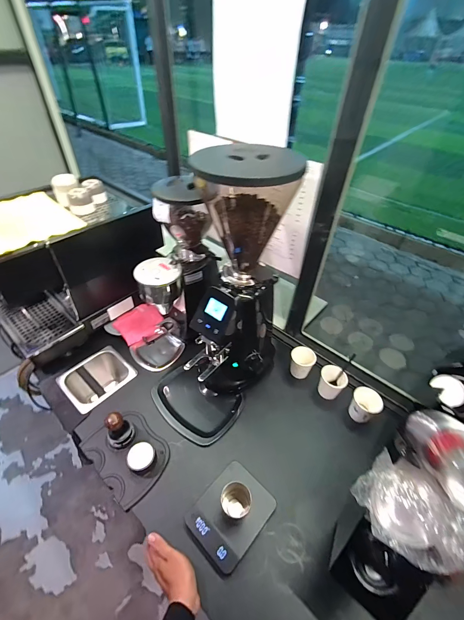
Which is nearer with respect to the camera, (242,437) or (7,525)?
(242,437)

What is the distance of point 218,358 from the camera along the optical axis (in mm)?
746

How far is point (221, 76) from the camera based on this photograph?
62.9 centimetres

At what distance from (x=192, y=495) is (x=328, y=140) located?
0.808m

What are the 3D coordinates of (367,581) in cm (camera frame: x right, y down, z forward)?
(21.9, 44.0, 45.9)

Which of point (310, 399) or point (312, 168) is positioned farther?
point (310, 399)

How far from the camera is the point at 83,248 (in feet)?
2.763

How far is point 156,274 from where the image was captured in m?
0.747

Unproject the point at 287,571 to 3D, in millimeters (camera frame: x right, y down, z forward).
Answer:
(106, 499, 542)

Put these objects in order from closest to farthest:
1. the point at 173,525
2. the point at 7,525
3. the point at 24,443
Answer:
1. the point at 173,525
2. the point at 7,525
3. the point at 24,443

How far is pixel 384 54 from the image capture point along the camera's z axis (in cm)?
47.2

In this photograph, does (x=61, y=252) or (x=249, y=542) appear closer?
(x=249, y=542)

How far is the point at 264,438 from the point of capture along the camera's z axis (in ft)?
2.426

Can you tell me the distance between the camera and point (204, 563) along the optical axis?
54.0 centimetres

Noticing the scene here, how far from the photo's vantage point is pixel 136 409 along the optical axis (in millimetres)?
764

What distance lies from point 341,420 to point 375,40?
0.809 m

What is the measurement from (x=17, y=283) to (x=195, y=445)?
72.4cm

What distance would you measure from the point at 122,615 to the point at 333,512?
1123 mm

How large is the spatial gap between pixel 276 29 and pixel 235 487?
87.0 cm

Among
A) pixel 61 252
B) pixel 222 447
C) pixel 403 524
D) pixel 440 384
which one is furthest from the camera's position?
pixel 61 252

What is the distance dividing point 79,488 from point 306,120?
70.32 inches

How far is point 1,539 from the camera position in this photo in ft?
4.199

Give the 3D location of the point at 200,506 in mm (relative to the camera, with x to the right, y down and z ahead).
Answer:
(-67, 417, 601)
